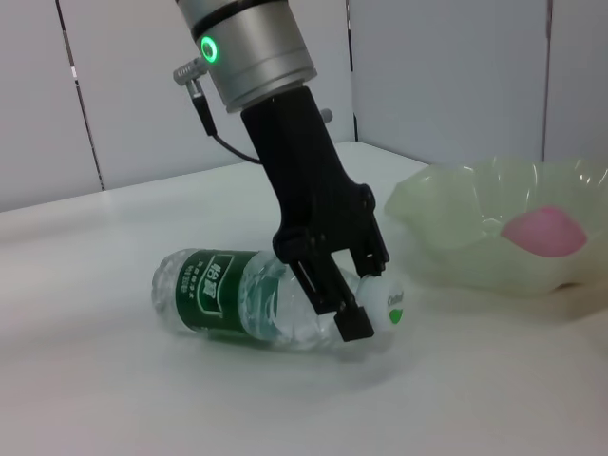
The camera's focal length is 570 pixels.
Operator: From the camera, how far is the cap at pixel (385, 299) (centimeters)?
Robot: Roughly 33.2 centimeters.
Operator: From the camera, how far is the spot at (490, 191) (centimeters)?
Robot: Roughly 55.6 centimeters.
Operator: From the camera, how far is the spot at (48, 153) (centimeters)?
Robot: Roughly 77.7 centimeters.
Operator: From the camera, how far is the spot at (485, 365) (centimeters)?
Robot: Roughly 35.8 centimeters.
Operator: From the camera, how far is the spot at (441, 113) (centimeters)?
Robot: Roughly 72.2 centimeters.
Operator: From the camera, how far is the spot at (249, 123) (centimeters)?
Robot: Roughly 30.9 centimeters.
